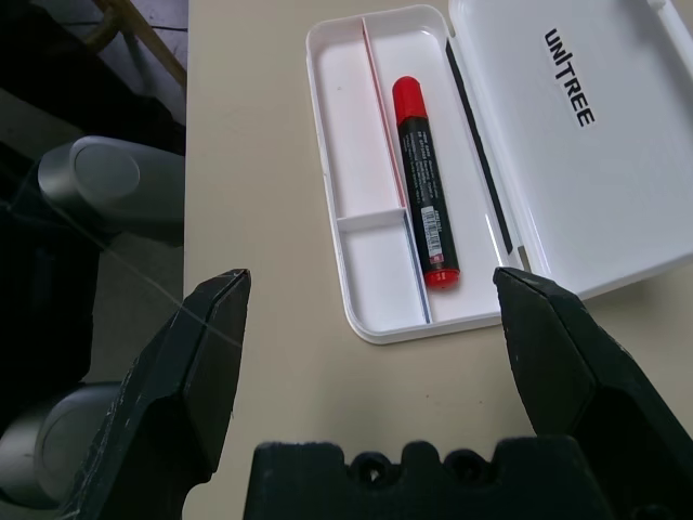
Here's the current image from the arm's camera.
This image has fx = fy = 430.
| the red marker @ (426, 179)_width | 1.8 cm |
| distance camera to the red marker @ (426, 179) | 22.0 cm |
